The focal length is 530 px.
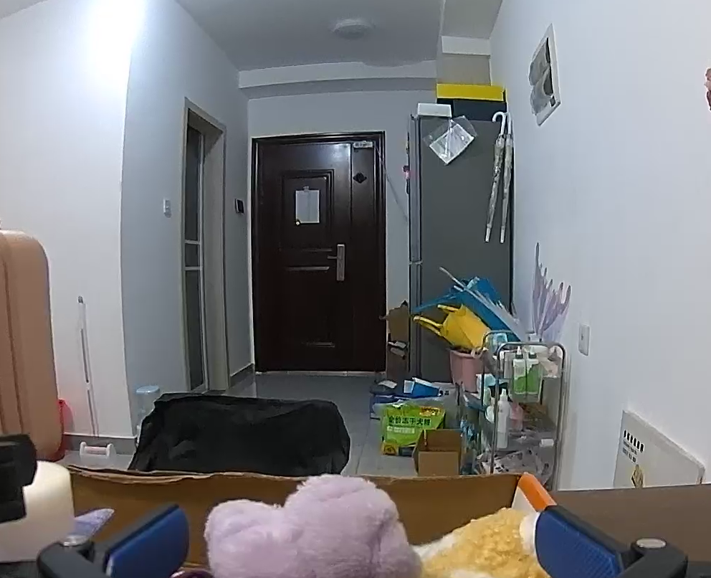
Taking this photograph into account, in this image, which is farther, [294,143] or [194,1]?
[294,143]

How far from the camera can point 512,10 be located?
98.62 inches

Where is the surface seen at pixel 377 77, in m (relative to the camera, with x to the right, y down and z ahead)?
(0.175, -1.801, 4.279)

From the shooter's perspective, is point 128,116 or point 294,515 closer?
point 294,515

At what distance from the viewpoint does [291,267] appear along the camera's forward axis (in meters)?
4.716

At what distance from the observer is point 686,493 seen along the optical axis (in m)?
0.377

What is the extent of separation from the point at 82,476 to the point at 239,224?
14.112ft

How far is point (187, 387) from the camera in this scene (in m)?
3.344

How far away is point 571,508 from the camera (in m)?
0.369

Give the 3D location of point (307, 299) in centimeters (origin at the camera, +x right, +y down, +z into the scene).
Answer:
(-41.9, 8.9, 471.2)

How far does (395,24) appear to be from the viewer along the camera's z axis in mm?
3508

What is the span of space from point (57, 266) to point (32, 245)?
2.458 metres

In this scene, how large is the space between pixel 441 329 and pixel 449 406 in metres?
0.385

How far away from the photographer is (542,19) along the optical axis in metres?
1.962

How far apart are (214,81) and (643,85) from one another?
3418 mm

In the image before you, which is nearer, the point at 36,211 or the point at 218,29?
the point at 36,211

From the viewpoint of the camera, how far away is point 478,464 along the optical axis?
6.480 feet
